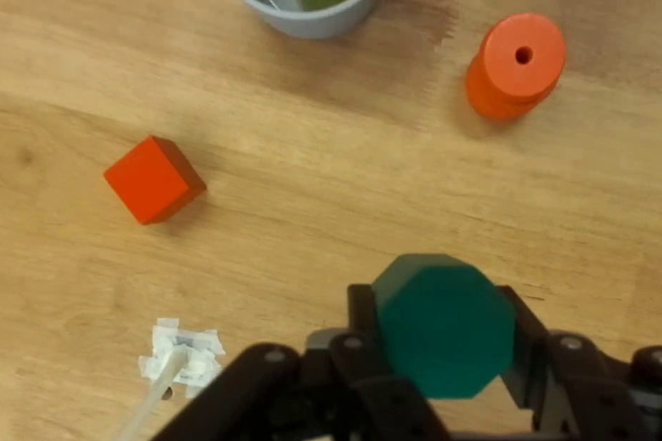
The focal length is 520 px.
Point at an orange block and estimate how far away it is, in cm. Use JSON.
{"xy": [156, 183], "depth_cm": 25.8}
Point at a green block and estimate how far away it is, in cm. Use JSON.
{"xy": [444, 310], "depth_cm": 14.0}
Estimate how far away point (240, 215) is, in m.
0.287
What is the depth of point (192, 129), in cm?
28.2
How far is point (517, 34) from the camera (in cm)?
22.7
